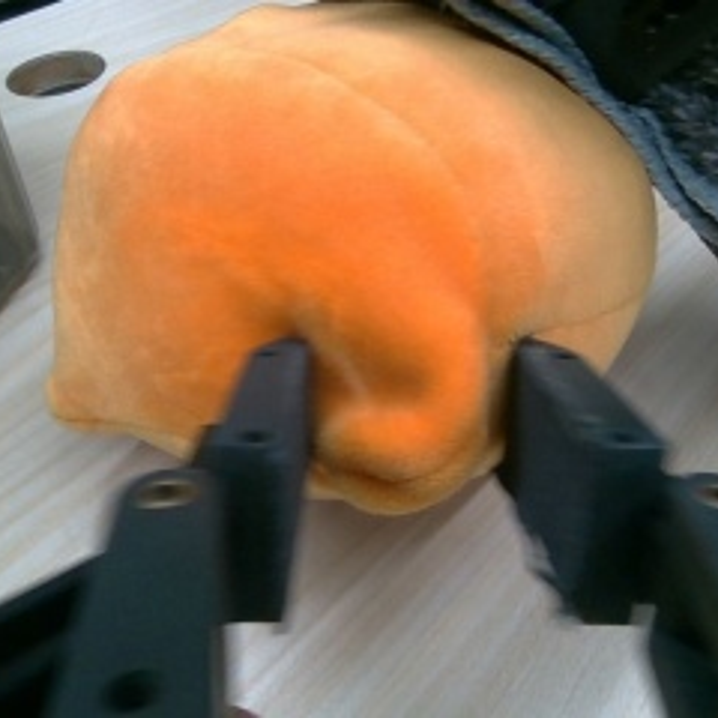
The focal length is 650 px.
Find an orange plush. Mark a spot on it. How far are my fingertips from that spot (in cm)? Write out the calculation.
Where the fingertips would meet: pixel (414, 396), depth: about 11.2 cm
Orange plush: pixel (348, 186), depth: about 10.9 cm
Forward = object depth - fingertip depth = 10.9 - 11.2 = -0.3 cm
Right of the fingertips: about -1.1 cm
Down from the fingertips: about -3.5 cm
Straight-line distance = sqrt(forward^2 + right^2 + down^2) = sqrt((-0.3)^2 + (-1.1)^2 + (-3.5)^2) = 3.7 cm
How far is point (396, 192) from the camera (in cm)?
10.8
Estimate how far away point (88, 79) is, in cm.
34.5
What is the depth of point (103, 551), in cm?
6.2
